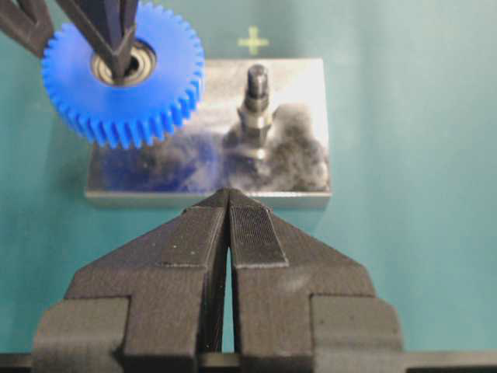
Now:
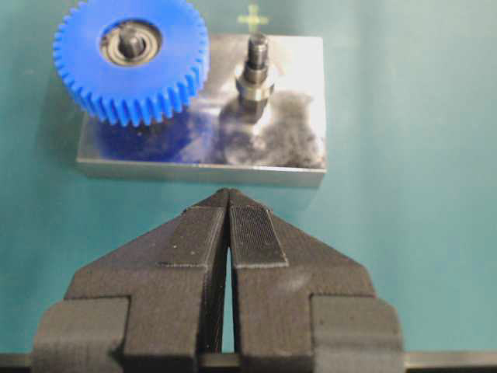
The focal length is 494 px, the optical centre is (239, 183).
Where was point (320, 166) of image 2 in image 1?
[325, 190]
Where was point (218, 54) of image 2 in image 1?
[219, 81]
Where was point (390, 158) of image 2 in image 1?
[395, 177]
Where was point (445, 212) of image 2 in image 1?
[453, 229]
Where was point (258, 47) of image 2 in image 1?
[258, 78]
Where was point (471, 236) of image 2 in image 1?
[480, 253]
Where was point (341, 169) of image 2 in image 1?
[346, 189]
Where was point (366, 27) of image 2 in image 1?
[366, 44]
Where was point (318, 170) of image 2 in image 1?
[323, 194]
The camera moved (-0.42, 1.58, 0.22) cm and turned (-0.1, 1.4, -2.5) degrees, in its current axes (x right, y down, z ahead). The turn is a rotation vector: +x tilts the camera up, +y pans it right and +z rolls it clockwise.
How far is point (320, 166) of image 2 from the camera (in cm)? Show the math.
In image 1: (325, 190)
Lens distortion: small
With the camera's turn undone = (325, 190) rotated by (0.1, -1.4, 2.5) degrees = (312, 193)
Parallax in y = 193 − 166 = 27 px
Pixels from centre = 193 − 183 = 10 px
Depth = (focal length × move down − pixels from centre × move ahead) ÷ parallax = (494 × 1.58 − 10 × 0.22) ÷ 27 = (780.52 − 2.2) ÷ 27 = 778.32 ÷ 27 = 28.8 cm
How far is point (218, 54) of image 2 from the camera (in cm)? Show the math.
In image 1: (219, 81)
Lens distortion: small
With the camera's turn undone = (219, 81) rotated by (0.1, -1.4, 2.5) degrees = (211, 79)
Parallax in y = 79 − 54 = 25 px
Pixels from centre = 79 − 183 = -104 px
Depth = (focal length × move down − pixels from centre × move ahead) ÷ parallax = (494 × 1.58 − (-104) × 0.22) ÷ 25 = (780.52 − (-22.88)) ÷ 25 = 803.4 ÷ 25 = 32.1 cm
